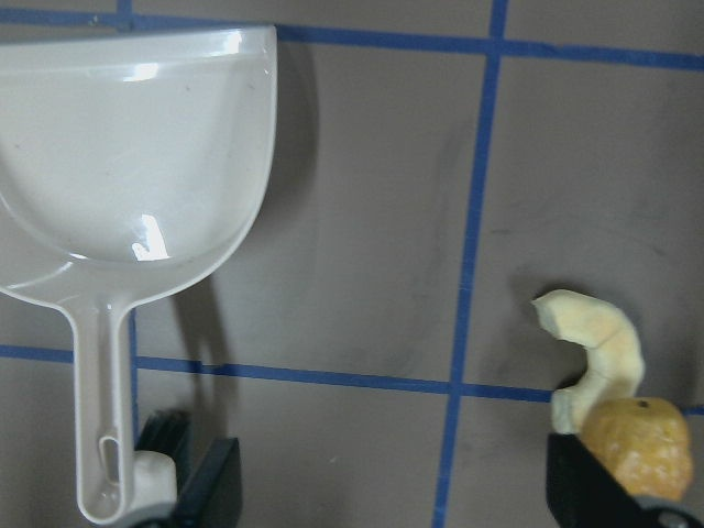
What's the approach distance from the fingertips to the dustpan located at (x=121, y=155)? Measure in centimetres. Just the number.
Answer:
19
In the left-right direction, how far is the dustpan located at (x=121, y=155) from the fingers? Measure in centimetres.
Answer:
17 left
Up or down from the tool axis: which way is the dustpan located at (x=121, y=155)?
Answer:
up
